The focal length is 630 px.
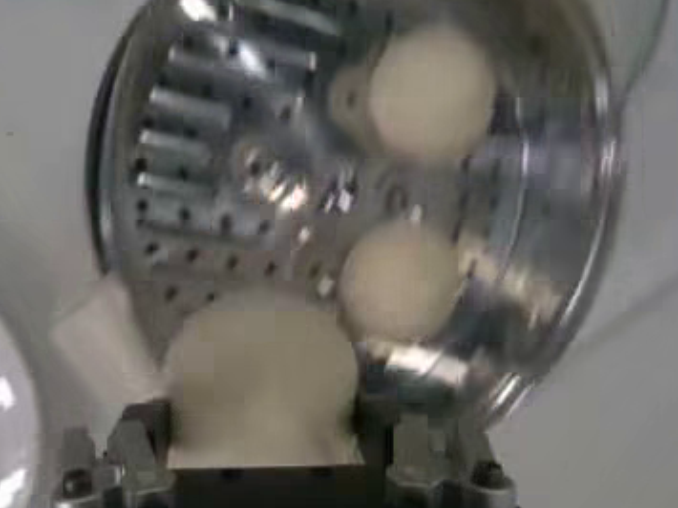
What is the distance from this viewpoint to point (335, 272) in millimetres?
397

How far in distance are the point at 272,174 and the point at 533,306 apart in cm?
17.8

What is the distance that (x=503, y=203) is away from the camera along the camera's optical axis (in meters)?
0.44

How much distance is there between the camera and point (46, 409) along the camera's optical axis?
465 mm

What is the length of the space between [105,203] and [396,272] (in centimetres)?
16.5

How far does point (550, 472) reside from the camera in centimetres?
66.0

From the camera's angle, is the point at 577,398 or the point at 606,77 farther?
the point at 577,398

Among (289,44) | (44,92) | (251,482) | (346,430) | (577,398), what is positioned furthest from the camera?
(577,398)

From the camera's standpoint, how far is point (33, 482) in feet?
1.46

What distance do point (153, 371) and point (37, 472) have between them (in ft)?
0.73

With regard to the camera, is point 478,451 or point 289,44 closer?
point 478,451

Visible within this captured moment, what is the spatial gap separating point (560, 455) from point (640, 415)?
0.09 metres

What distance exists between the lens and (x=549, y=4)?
1.226 feet

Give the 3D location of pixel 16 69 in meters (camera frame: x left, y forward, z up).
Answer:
(0.233, 0.430, 0.134)

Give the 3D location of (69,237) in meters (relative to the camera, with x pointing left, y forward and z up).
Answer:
(0.206, 0.460, 0.013)

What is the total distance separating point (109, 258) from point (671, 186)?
0.62 metres

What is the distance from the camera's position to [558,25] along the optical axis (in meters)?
0.38

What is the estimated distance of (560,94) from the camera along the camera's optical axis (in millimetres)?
404

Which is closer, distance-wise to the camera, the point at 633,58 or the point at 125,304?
the point at 125,304

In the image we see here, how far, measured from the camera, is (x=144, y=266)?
34.5 centimetres

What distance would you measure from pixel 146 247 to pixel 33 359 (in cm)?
19.1

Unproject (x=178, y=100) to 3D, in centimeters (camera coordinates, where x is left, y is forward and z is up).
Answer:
(8.9, 34.3, 8.5)

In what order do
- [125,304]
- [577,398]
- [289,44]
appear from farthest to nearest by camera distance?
[577,398] > [289,44] > [125,304]
